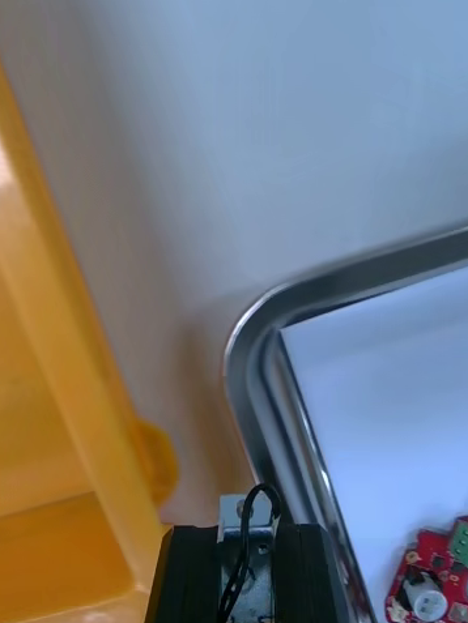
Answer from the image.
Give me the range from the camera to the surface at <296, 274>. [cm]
22.0

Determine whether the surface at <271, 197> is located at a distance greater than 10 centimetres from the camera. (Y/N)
Y

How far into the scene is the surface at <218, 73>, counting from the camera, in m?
0.198

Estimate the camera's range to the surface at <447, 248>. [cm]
18.4

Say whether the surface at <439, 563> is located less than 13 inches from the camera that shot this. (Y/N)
Y

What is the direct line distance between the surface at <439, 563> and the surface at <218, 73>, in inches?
9.7

